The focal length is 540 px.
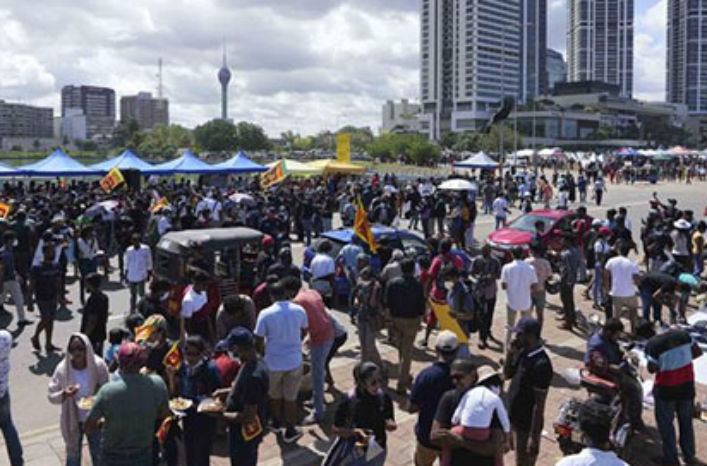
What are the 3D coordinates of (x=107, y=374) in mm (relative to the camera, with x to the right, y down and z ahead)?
(-2259, 1274, 5014)

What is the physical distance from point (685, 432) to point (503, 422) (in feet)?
10.00

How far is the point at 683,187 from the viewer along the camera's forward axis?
40.5m

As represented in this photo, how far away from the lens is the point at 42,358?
832 cm

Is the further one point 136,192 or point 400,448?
point 136,192

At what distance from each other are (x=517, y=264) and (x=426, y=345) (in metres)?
2.09

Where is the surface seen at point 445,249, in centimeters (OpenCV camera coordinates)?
(148, 23, 895)

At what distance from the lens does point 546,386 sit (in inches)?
197

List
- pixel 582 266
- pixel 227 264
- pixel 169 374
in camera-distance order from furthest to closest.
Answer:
pixel 582 266
pixel 227 264
pixel 169 374

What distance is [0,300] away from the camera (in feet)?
31.8

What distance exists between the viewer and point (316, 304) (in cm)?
638

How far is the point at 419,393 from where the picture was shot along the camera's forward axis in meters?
4.58

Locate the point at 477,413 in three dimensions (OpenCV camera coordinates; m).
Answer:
(0.86, 1.25, 4.01)

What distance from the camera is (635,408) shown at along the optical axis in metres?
5.79

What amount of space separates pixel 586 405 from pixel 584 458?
294mm

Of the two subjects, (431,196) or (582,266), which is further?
(431,196)

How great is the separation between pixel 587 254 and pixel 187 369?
36.3 feet

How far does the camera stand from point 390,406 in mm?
4426

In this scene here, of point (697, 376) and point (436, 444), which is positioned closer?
point (436, 444)

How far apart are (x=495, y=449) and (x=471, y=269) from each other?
6211 mm

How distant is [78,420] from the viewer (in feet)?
15.9

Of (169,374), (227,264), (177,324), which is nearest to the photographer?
(169,374)

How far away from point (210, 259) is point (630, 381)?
6.62m
